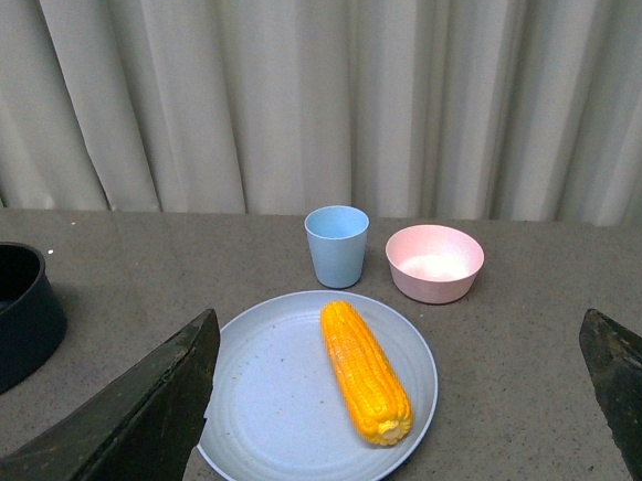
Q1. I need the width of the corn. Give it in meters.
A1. Around 0.047 metres across.

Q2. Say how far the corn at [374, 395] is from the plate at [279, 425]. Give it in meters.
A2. roughly 0.094 metres

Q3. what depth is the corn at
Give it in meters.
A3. I'd say 0.358 metres.

